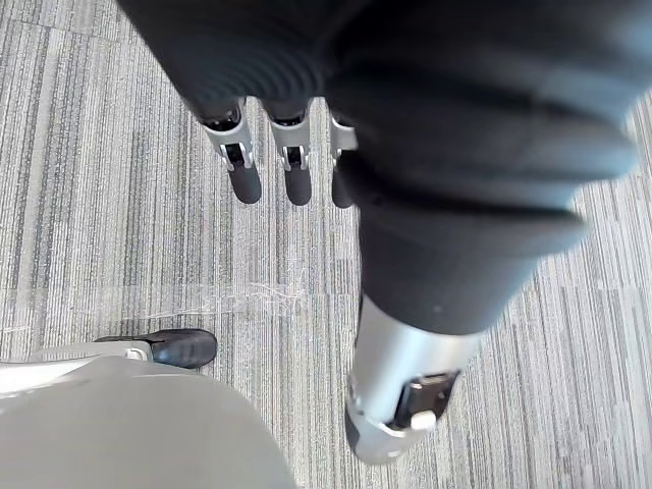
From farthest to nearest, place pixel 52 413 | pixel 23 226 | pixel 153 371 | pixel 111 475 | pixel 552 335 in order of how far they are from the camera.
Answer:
pixel 552 335
pixel 23 226
pixel 153 371
pixel 52 413
pixel 111 475

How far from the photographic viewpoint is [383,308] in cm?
7.6

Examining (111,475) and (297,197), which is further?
(297,197)

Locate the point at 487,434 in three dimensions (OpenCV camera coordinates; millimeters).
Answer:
(374, 443, 758)

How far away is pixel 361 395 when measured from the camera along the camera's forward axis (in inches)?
5.58

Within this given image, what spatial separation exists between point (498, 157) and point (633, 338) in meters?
1.55

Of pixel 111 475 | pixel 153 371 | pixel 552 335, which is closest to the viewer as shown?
pixel 111 475

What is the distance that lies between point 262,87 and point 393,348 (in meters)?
0.07

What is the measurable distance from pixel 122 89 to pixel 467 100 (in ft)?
2.24

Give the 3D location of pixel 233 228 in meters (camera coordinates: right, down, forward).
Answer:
(-0.191, -0.047, 0.581)

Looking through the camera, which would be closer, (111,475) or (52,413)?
(111,475)

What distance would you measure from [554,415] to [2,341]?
4.058 feet

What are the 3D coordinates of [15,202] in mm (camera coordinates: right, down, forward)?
(-493, -80, 472)

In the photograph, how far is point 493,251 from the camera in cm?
7.9

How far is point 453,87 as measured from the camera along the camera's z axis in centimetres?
6.2

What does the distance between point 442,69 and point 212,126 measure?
77mm

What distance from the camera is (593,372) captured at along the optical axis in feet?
3.26

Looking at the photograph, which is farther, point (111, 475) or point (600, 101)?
point (111, 475)

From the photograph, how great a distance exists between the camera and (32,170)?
48.6 cm

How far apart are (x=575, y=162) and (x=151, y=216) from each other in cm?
60.1

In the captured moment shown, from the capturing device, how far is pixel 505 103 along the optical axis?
6.1 cm

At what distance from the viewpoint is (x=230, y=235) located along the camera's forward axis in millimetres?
577

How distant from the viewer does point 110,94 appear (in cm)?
53.9
